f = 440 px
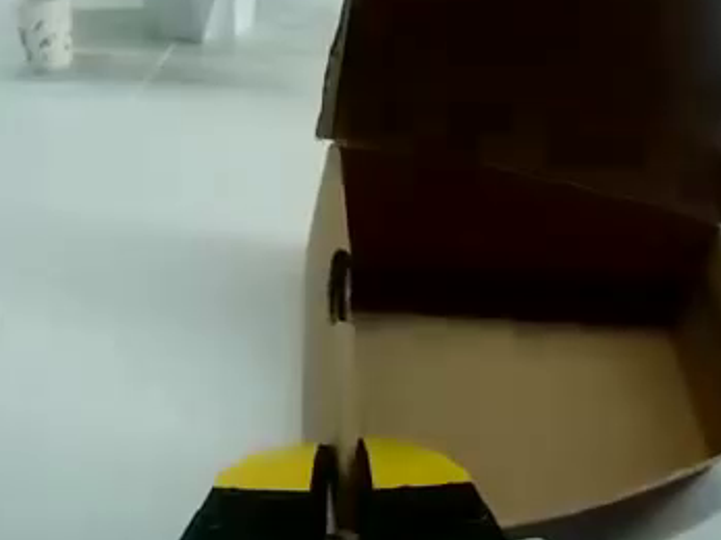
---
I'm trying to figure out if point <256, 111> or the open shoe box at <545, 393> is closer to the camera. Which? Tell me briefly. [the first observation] Going with the open shoe box at <545, 393>.
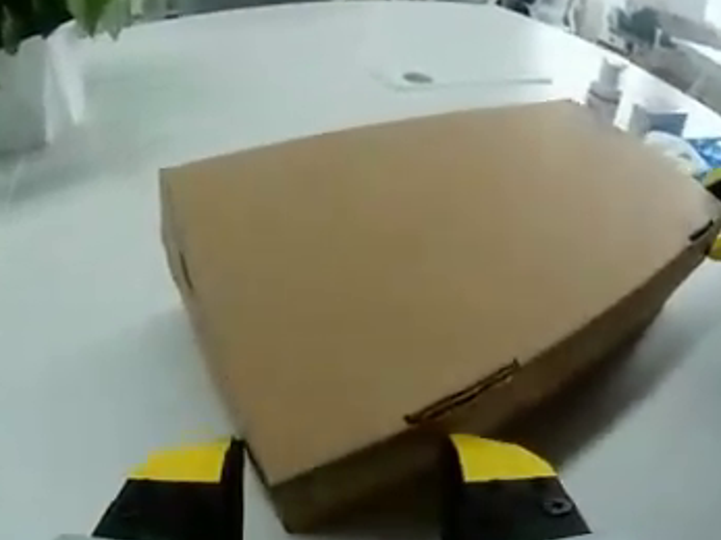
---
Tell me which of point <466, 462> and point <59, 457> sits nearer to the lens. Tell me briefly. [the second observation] Going with point <466, 462>.
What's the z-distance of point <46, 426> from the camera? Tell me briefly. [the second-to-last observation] 6.2 in from the camera.
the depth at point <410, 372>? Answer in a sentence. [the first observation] It's 8.7 in away.
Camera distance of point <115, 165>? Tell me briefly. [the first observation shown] Close to 10.8 in.
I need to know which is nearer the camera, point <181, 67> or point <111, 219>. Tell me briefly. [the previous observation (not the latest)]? Point <111, 219>, it seems.
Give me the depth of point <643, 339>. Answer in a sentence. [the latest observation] The depth is 9.8 in.
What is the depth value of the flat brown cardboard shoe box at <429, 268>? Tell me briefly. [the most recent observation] About 5.9 in.
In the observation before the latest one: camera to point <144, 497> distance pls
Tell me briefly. 6.1 in.
